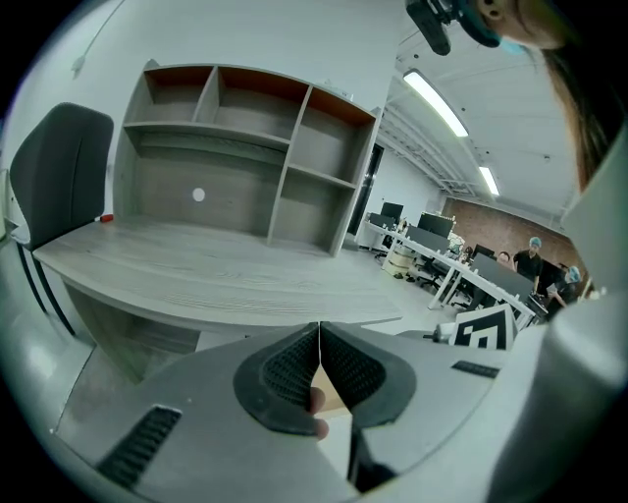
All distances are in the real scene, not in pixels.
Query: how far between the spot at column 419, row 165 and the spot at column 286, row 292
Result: approx 446.1 centimeters
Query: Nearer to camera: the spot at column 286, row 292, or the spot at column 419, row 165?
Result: That's the spot at column 286, row 292.
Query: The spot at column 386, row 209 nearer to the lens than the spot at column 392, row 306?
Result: No
